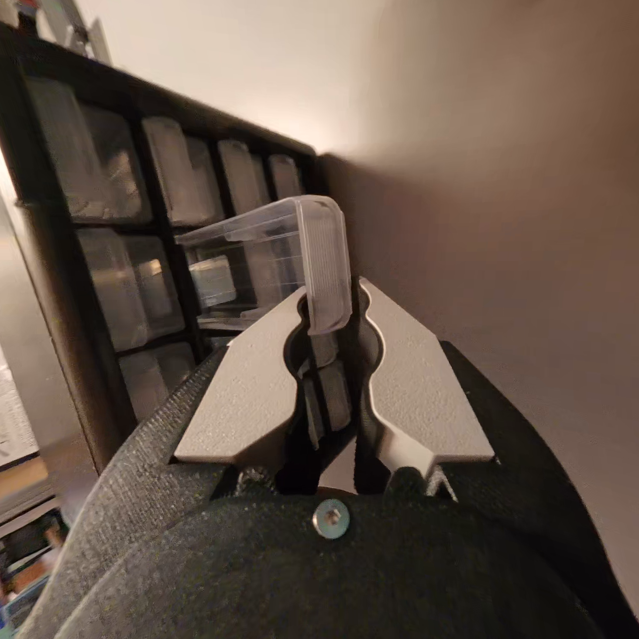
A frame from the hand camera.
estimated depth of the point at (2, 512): 4202 mm
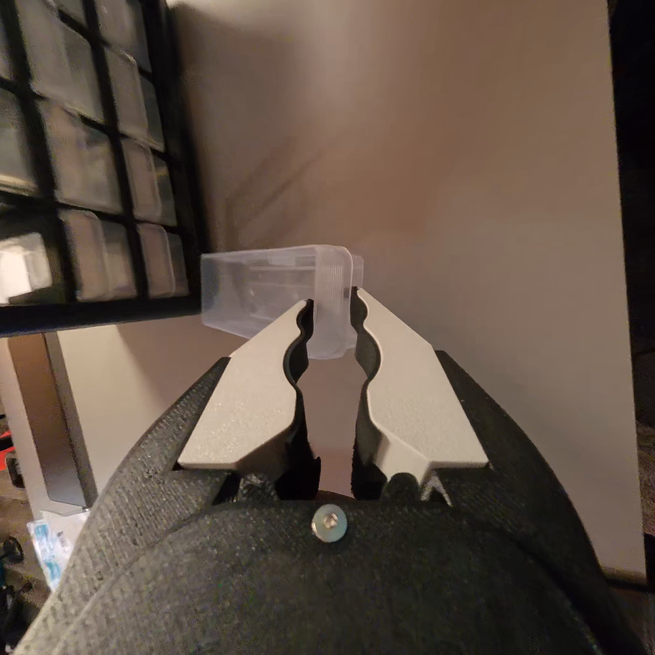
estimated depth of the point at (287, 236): 238 mm
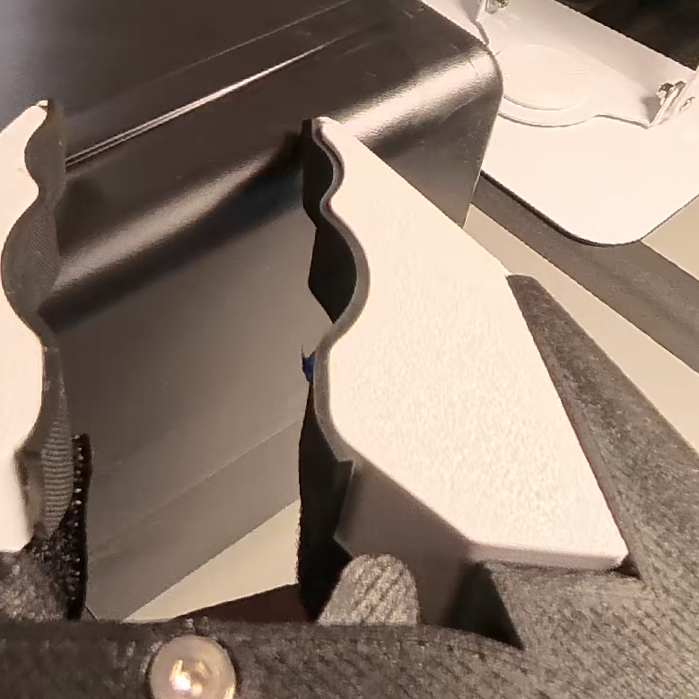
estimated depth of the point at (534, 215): 429 mm
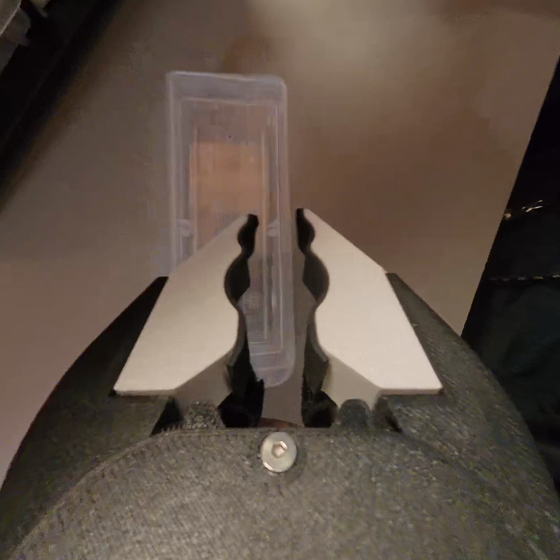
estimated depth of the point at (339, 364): 72 mm
